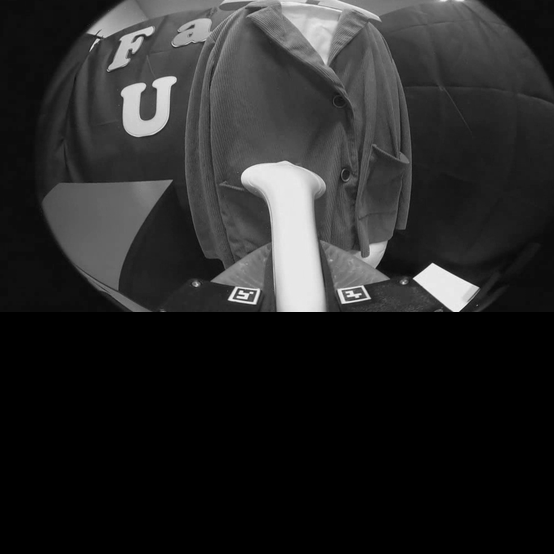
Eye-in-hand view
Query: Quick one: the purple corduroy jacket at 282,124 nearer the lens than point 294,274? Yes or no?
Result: no
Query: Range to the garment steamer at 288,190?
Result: 15 centimetres
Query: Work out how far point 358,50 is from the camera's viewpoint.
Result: 25 centimetres
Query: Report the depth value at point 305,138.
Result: 26 centimetres
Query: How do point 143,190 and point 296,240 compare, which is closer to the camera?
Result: point 296,240
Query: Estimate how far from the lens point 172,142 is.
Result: 75 centimetres
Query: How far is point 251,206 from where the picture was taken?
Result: 26 centimetres
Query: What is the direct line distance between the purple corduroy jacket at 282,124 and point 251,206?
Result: 14 centimetres
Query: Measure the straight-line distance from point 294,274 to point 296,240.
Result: 3 centimetres
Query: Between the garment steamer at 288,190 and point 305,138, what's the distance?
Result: 13 centimetres
